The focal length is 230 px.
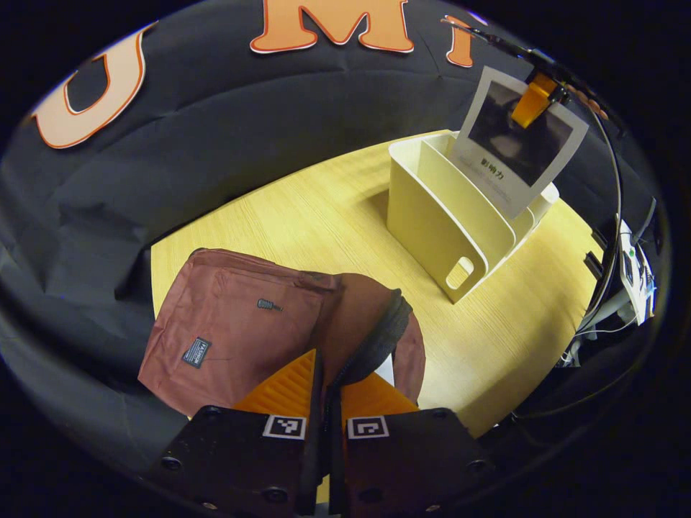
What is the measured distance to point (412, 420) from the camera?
0.203 feet

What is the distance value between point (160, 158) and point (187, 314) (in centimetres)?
35.0

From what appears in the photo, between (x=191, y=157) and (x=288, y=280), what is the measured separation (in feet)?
1.165

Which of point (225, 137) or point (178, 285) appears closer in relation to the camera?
point (178, 285)

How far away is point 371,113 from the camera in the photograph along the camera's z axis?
488mm

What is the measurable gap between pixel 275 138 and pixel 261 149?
0.042 meters

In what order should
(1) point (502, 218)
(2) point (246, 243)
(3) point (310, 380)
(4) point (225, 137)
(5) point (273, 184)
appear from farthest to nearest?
(5) point (273, 184)
(2) point (246, 243)
(4) point (225, 137)
(1) point (502, 218)
(3) point (310, 380)

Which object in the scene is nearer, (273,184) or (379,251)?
(379,251)

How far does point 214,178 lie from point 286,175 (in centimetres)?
21.2

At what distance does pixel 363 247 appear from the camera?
1.471ft

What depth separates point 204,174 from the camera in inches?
15.98

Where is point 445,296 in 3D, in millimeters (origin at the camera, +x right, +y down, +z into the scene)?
(180, 74, 382)

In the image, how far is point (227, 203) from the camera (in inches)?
21.65

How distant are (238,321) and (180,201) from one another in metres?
0.376

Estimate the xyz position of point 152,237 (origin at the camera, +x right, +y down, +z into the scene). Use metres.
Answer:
(-0.517, -0.071, 0.461)

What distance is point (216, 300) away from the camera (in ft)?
0.974

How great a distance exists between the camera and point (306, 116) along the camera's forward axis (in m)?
0.411

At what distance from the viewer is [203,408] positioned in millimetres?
57

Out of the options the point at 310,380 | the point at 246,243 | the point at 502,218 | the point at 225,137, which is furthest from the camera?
the point at 246,243

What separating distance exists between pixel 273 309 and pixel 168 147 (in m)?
0.404

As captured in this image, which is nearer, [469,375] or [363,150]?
[469,375]

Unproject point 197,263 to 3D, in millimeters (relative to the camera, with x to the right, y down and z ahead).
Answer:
(-230, 8, 307)

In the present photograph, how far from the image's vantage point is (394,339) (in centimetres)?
12.7
